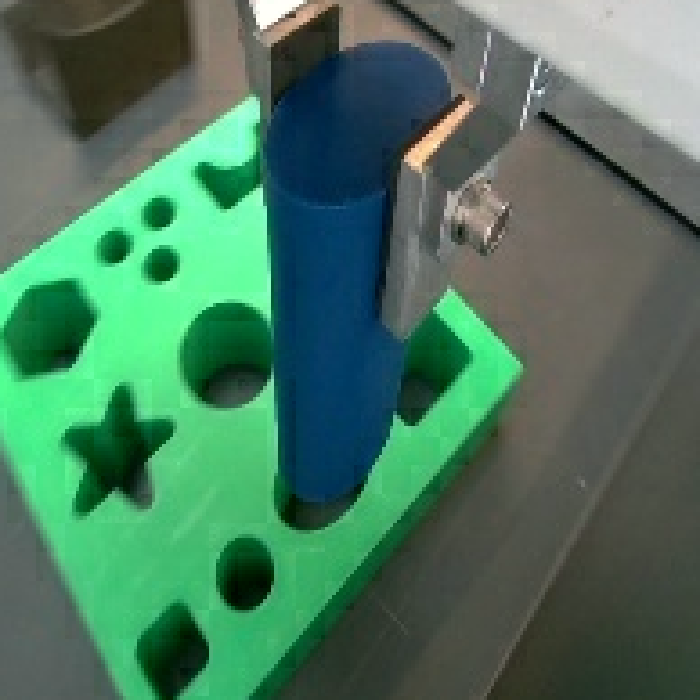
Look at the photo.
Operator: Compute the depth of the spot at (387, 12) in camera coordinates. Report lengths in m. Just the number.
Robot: 0.528
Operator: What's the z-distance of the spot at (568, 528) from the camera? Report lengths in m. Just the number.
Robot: 0.330
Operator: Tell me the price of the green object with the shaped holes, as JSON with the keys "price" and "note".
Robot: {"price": null, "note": "The price can't be told from the photo."}
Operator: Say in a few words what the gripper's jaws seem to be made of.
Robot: Mostly grey metal
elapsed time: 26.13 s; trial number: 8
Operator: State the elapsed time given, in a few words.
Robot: 26.13 s
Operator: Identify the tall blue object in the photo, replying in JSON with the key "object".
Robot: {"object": "a peg with an oval cross-section"}
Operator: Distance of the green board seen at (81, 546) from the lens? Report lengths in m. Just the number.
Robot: 0.255
